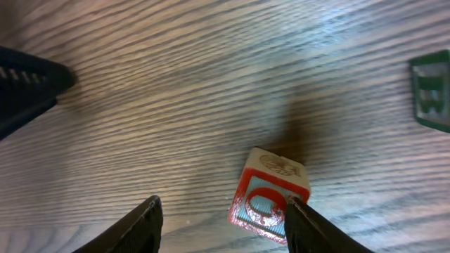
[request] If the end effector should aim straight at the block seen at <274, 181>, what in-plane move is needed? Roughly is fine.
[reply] Move 0.02 m to the right and 0.01 m up to align with the block seen at <274, 181>.
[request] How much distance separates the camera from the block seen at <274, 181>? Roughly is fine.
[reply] It's roughly 0.10 m from the lens.
